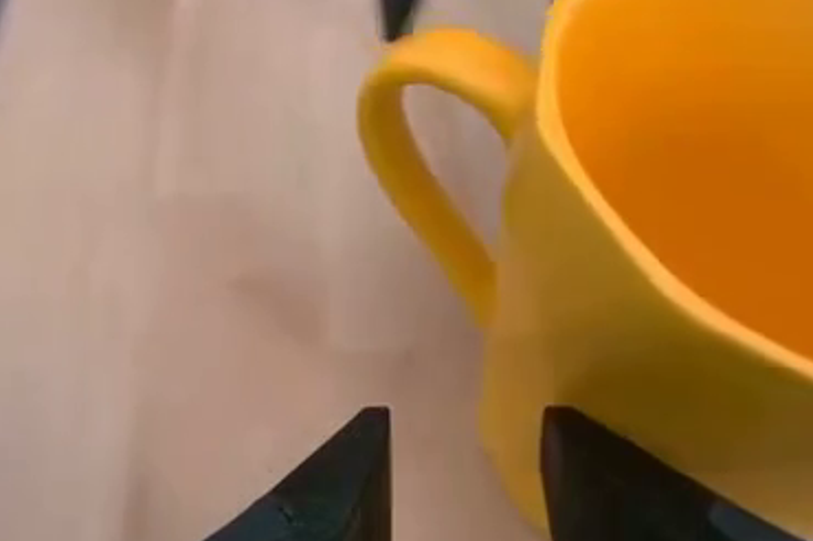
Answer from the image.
<question>If this shot were displayed mirrored, like a selfie preview, is the handle @ (x=449, y=60) on the left or right of the mug @ (x=796, y=280)?</question>
<answer>right</answer>
<question>Would a gripper starting at the right edge of the image have more or less risk of hitting the mug @ (x=796, y=280) than one at the left edge?</question>
<answer>more</answer>
<question>If your eyes travel up the frame, which of the mug @ (x=796, y=280) or the handle @ (x=449, y=60) is the final one they meet?</question>
<answer>the handle</answer>
